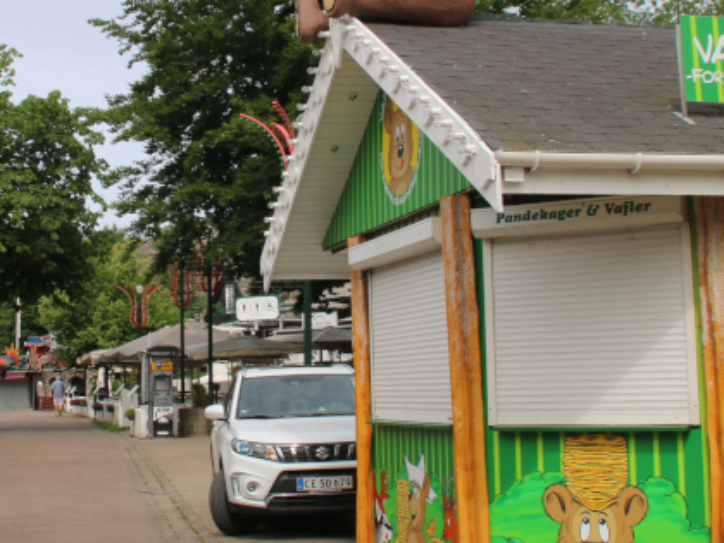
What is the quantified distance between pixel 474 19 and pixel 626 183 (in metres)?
3.97

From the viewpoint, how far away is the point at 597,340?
764 cm

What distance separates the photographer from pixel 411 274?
9.28 m

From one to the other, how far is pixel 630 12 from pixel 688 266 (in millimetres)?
37281

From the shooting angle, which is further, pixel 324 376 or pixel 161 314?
pixel 161 314

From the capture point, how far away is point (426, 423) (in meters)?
8.68

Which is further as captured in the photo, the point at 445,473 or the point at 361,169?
the point at 361,169

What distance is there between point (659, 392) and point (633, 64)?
2912mm

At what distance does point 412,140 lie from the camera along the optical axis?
892 centimetres

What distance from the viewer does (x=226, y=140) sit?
2621 centimetres

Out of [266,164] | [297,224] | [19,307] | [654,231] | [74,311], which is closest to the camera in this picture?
[654,231]

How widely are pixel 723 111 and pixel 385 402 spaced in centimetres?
345

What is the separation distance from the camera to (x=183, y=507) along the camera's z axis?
632 inches

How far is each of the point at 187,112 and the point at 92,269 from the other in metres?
14.0

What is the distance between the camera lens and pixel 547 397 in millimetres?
7743

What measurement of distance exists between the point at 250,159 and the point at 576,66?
17273 millimetres

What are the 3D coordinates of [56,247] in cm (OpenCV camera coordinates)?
(-937, -72, 3692)

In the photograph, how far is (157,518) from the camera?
1490 cm

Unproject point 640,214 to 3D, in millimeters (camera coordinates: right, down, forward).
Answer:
(1614, -341, 7483)

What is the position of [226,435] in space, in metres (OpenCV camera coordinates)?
(-1.47, 1.78, 13.36)

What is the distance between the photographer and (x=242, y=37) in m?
26.9

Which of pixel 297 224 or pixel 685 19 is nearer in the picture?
pixel 685 19

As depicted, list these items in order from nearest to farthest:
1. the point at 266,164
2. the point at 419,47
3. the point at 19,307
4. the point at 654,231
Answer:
the point at 654,231 < the point at 419,47 < the point at 266,164 < the point at 19,307
